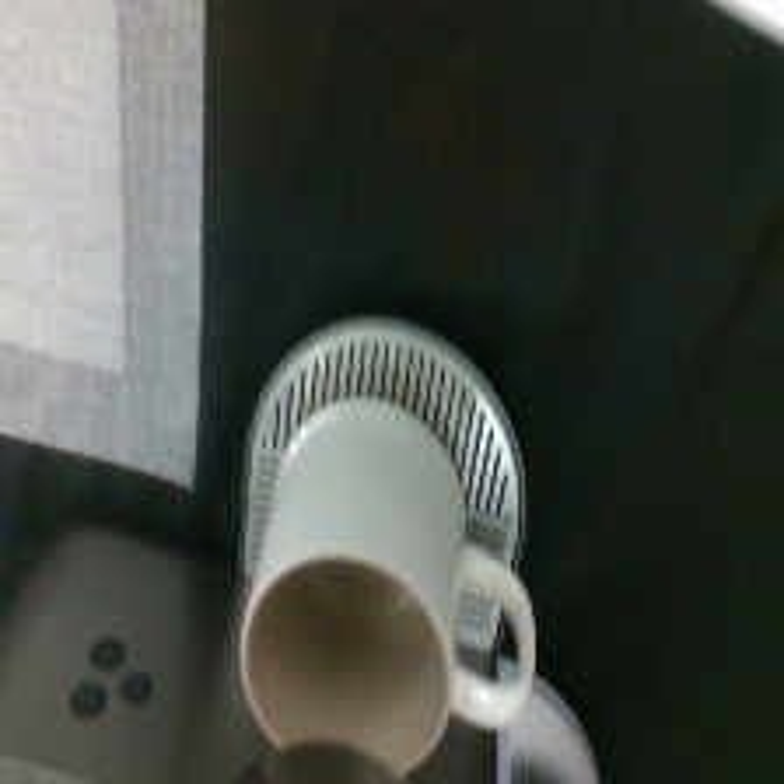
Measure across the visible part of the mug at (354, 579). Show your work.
True size ≈ 13.5 cm
Edge pixels: (260, 560), (530, 615)
Apparent size = sqrt((530 - 260)^2 + (615 - 560)^2) = 276 px
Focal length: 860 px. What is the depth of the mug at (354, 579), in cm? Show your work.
Distance from the camera = focal length * true size / apparent size = 860 * 13.5 / 276 = 42.1 cm
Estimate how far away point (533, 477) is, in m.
0.464
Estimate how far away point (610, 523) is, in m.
0.469
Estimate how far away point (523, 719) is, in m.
0.484
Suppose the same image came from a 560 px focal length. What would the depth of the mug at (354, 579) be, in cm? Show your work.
Distance from the camera = focal length * true size / apparent size = 560 * 13.5 / 276 = 27.4 cm
